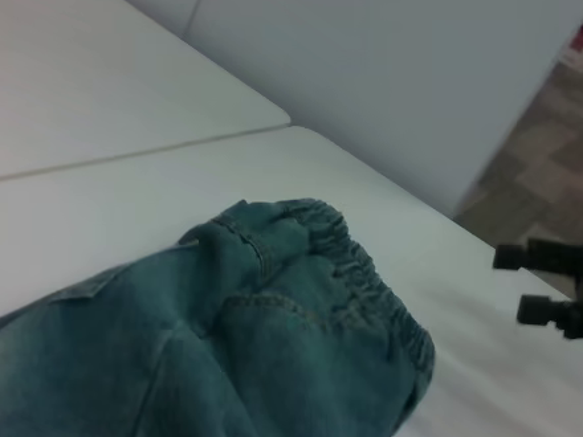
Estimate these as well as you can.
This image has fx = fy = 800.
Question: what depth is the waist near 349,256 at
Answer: The z-distance from the camera to the waist near 349,256 is 54.5 cm.

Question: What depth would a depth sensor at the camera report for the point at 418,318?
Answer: The point at 418,318 appears at a camera distance of 62.5 cm.

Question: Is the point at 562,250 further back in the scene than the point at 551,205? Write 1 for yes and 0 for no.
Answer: 0

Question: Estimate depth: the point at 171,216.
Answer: The point at 171,216 lies at roughly 58.4 cm from the camera.

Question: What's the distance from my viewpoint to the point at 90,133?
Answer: The distance between the camera and the point at 90,133 comes out to 63.9 cm.

